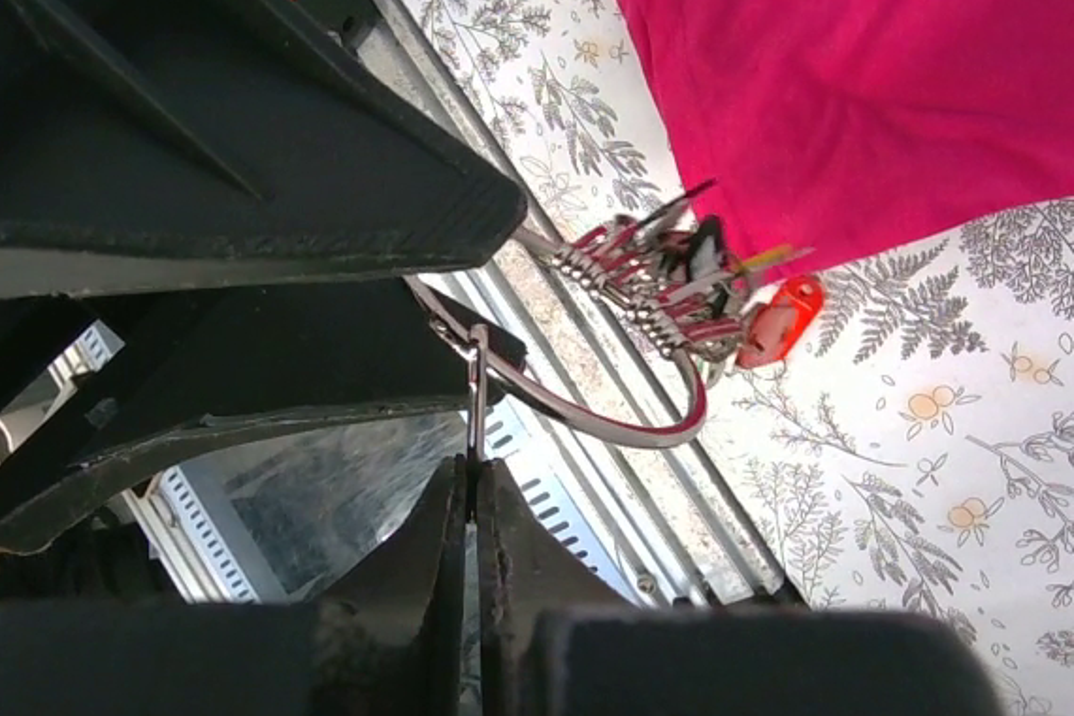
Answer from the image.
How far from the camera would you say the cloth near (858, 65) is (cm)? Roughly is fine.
Approximately 31 cm.
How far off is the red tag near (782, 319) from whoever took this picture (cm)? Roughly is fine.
Approximately 36 cm.
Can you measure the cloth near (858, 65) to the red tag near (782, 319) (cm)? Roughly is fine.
Approximately 12 cm.
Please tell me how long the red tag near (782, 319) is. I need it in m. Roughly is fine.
Approximately 0.06 m.
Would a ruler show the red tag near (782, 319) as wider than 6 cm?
Nope.
